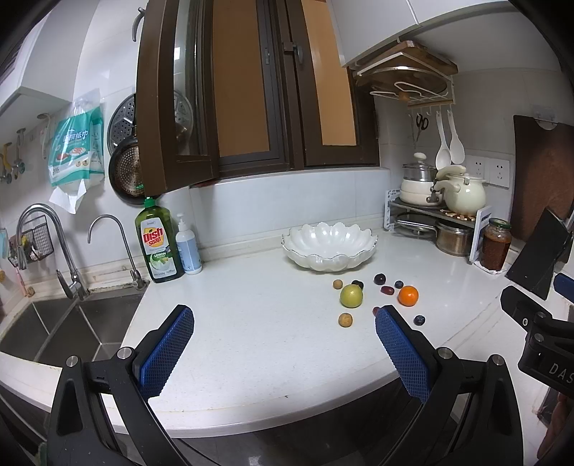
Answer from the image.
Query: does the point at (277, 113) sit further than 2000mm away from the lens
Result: no
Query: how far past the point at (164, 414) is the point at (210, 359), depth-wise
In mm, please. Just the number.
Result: 116
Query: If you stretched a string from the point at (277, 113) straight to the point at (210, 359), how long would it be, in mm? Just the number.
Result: 843
